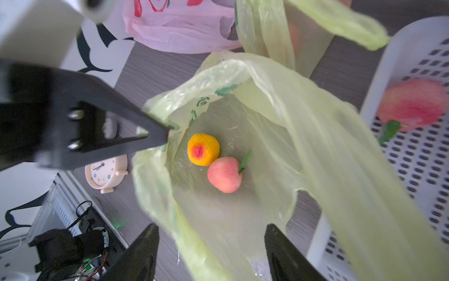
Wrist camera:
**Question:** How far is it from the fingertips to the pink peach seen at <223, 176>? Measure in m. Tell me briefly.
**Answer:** Something like 0.192 m.

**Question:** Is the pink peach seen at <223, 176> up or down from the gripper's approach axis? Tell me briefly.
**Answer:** It's down.

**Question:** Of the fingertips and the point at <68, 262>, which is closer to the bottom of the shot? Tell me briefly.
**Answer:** The point at <68, 262> is nearer the bottom of the shot than the fingertips.

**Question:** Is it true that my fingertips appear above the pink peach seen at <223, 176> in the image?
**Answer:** No.

